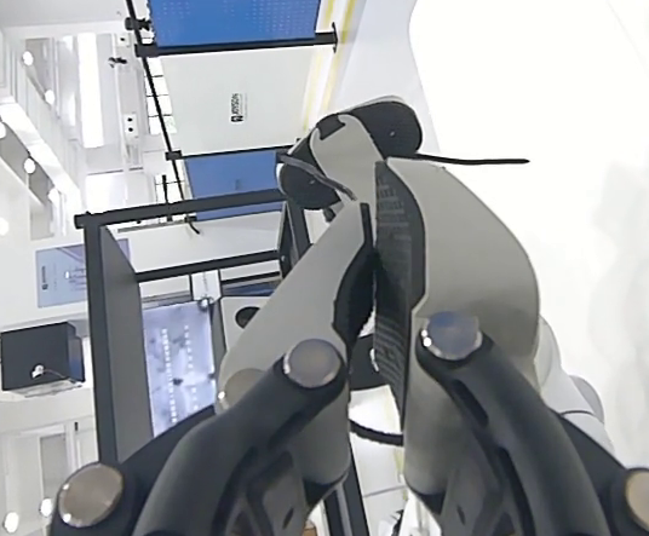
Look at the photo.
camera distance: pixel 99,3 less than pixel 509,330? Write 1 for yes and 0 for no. 0
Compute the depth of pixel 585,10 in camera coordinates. 15.3 inches
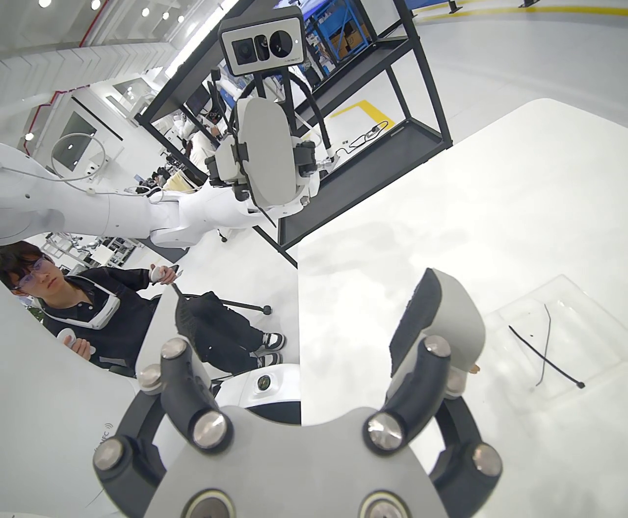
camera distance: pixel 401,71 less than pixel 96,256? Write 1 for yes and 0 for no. 1
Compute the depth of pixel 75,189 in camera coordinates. 13.6 inches
